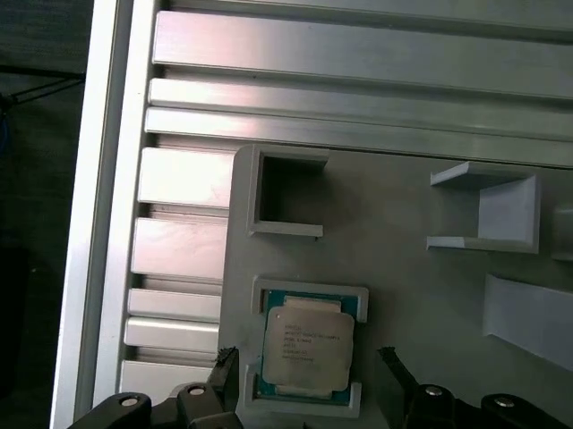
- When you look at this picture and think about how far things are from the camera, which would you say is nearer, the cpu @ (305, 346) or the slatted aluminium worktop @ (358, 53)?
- The cpu
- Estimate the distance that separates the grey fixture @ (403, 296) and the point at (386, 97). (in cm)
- 11.1 cm
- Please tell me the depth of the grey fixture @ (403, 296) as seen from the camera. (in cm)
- 19.0 cm
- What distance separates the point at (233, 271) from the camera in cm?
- 19.0 cm
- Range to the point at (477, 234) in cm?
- 19.1 cm
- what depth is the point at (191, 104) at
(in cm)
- 20.1 cm
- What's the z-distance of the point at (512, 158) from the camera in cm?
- 19.8 cm
